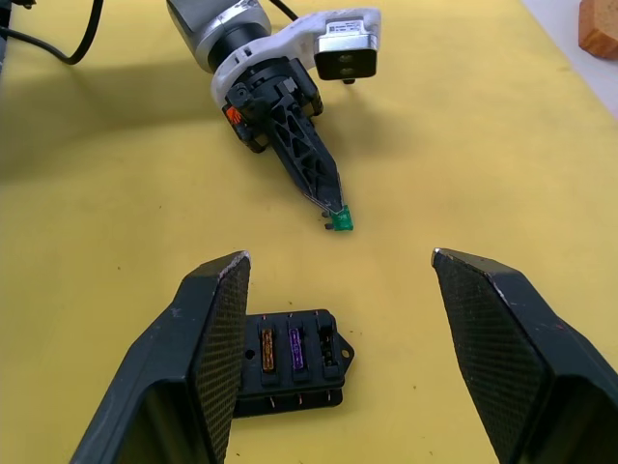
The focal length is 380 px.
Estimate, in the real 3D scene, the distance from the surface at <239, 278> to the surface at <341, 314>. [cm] About 14.2 centimeters.
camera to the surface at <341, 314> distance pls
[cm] About 22.7 centimeters.
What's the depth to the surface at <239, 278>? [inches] About 3.8 inches.
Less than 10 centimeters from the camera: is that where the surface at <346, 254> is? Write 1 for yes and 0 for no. 0
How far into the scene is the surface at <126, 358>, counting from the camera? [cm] About 6.2 centimeters.
